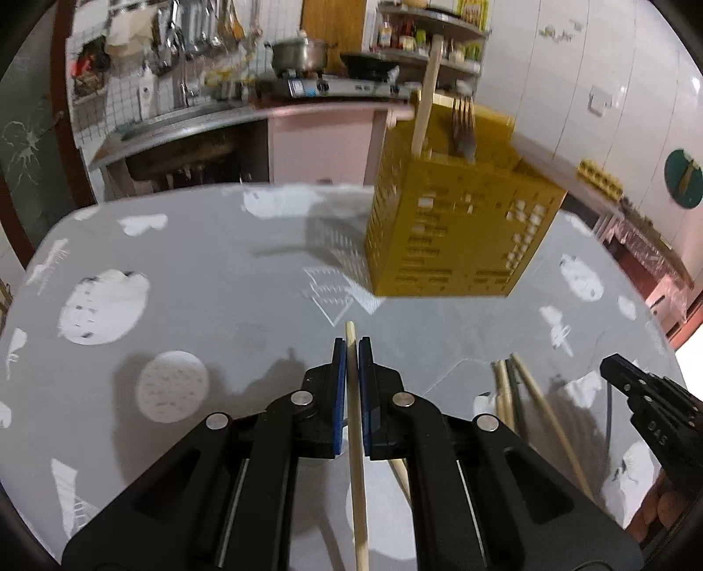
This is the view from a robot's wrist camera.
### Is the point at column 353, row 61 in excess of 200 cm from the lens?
Nope

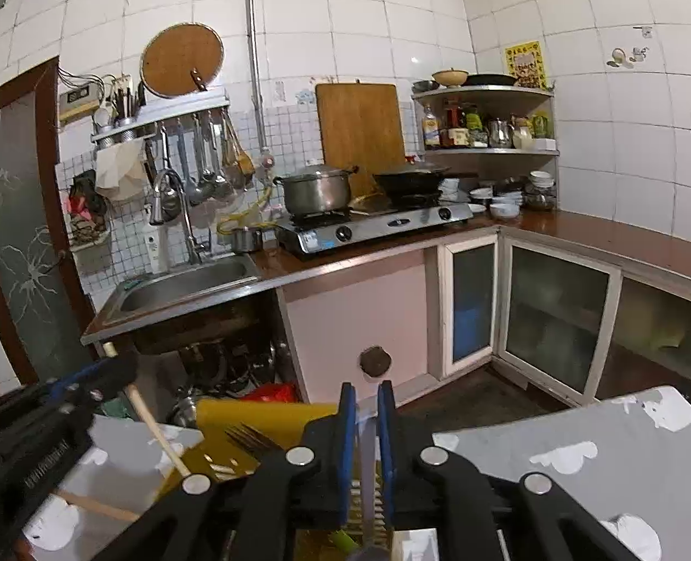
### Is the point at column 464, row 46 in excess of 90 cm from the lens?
Yep

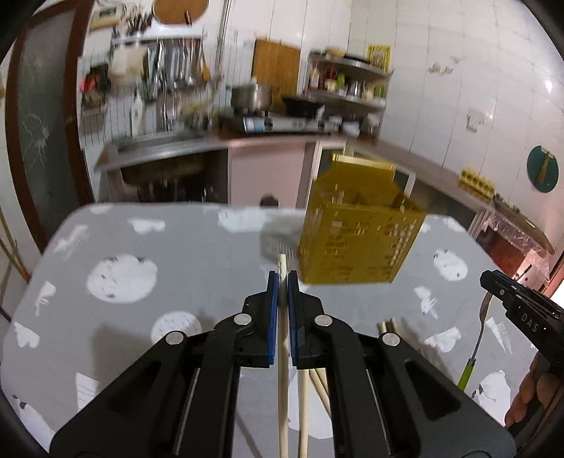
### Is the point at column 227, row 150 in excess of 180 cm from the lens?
Nope

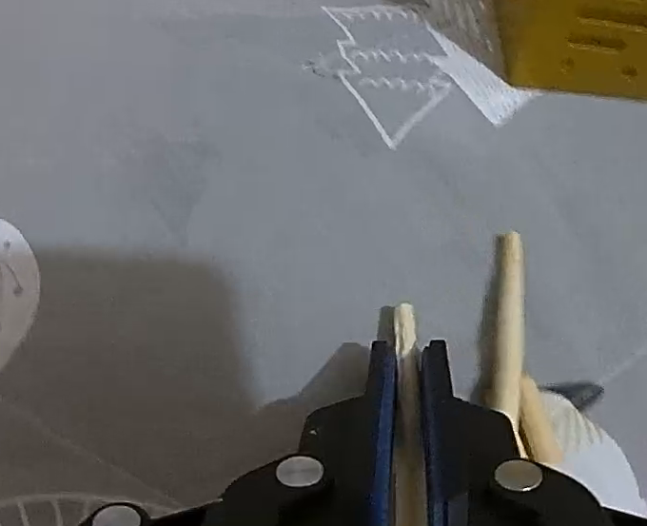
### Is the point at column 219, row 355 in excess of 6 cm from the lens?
Yep

